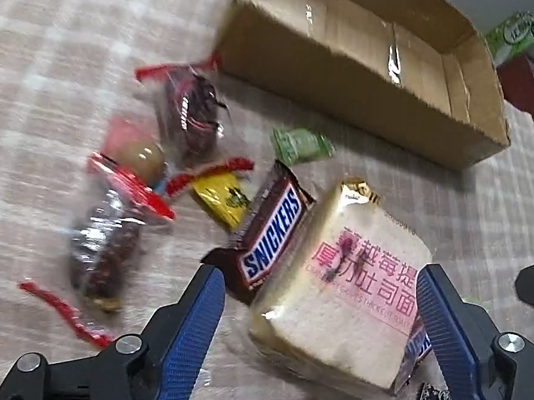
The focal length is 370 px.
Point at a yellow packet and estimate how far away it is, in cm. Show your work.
Position in the image: (221, 191)
Edge pixels: (207, 209), (239, 184)
Apparent span = sqrt((239 - 207)**2 + (209 - 184)**2) = 41 px
Physical span ~ 2.3 cm
Distance from the camera = focal length * physical span / apparent span = 370 * 2.3 / 41 = 20.8 cm
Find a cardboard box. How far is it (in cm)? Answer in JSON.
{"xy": [327, 24], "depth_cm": 31.2}
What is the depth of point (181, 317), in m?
0.091
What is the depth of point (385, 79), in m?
0.225
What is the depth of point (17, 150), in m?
0.147
